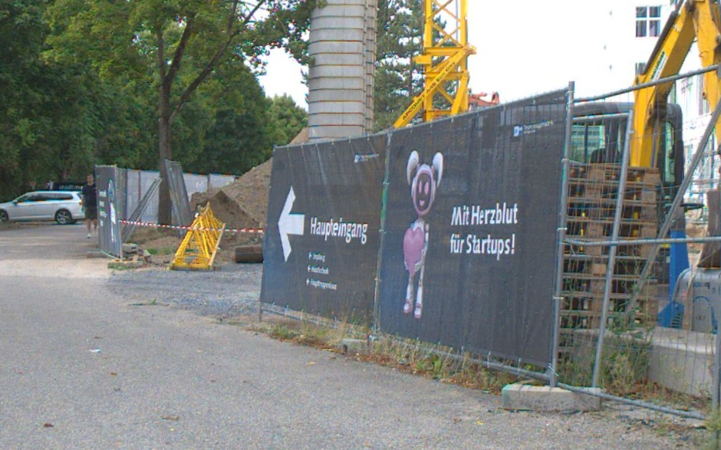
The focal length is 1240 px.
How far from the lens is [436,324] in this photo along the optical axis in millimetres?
10119

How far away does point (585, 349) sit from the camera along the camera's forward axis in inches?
374

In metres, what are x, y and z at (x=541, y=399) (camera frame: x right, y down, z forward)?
(1.15, 1.06, 7.92)

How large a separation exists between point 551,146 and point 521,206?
22.7 inches

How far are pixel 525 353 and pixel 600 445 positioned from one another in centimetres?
154

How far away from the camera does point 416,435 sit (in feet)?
24.7

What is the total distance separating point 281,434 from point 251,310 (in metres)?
9.02

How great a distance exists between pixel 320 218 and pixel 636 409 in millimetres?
5585

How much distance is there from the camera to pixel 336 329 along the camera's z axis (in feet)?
40.2

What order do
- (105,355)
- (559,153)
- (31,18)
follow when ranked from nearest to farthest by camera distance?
(559,153)
(105,355)
(31,18)

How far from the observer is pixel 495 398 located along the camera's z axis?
8.86 metres

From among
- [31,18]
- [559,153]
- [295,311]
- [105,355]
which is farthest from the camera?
[31,18]

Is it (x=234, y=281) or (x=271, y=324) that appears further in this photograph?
(x=234, y=281)

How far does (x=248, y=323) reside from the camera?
576 inches

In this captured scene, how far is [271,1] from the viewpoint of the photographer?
30.7m

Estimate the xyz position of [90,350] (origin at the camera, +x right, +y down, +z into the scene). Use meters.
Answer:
(-2.59, 1.15, 11.77)

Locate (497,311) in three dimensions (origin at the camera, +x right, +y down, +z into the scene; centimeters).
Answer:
(99, 60, 905)

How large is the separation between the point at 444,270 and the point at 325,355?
78.0 inches

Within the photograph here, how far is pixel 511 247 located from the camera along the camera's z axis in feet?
29.0

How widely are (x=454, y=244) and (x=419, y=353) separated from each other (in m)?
1.01

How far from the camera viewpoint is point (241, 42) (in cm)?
3026

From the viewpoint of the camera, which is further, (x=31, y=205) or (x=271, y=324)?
(x=31, y=205)
